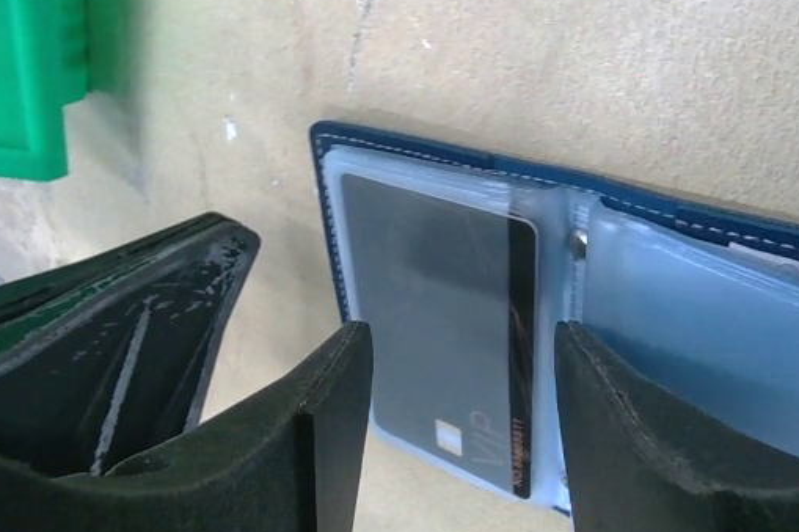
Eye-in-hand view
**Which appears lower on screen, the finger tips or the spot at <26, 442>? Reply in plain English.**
In the picture, the spot at <26, 442> appears lower than the finger tips.

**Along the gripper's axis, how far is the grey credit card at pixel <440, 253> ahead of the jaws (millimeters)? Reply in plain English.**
For the fingertips to be even with the grey credit card, the arm must advance 19 millimeters.

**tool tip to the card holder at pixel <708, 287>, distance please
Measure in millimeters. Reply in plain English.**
The gap from the gripper tips to the card holder at pixel <708, 287> is around 54 millimeters.

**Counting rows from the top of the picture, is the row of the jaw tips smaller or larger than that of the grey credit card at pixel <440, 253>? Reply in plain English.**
The row number is larger for the jaw tips.

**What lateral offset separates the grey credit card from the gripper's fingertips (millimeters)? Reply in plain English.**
Seen from the wrist camera, the grey credit card is offset from the fingertips by 5 millimeters to the left.

